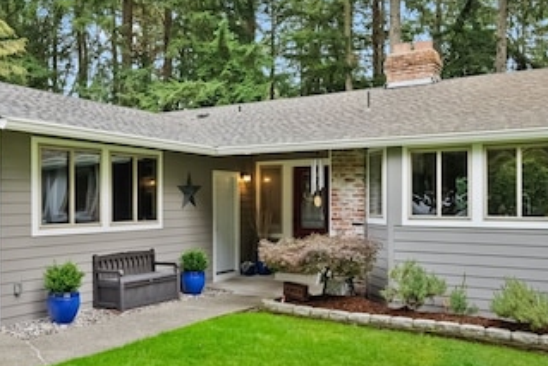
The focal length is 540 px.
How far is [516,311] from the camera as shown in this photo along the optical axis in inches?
279

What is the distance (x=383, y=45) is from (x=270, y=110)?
347 inches

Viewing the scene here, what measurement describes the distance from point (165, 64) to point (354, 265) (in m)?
14.9

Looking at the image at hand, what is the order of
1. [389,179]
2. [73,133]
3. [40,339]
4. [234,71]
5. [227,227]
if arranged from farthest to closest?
[234,71] > [227,227] > [389,179] > [73,133] > [40,339]

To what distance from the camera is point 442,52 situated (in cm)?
1924

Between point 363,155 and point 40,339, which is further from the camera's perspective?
point 363,155

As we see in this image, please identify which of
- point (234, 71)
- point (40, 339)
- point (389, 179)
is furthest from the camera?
point (234, 71)

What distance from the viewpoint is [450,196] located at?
27.7 feet

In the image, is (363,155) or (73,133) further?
(363,155)

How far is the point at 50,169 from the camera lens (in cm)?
763

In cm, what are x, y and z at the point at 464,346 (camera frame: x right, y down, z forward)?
(234, 203, 675)

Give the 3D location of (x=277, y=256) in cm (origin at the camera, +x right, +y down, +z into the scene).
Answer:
(3, 118, 847)

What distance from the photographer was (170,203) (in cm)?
990

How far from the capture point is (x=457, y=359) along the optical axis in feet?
19.6

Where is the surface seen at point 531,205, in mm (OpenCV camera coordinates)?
(3576, 333, 7836)

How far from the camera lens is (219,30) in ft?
62.6

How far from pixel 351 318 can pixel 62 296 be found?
4059 mm

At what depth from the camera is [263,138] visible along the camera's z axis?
1029cm

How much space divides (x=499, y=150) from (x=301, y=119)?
4.28 metres

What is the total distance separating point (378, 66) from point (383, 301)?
12.6m

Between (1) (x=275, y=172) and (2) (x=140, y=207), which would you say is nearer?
(2) (x=140, y=207)

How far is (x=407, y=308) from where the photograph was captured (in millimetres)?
8290

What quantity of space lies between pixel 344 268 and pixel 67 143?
458cm
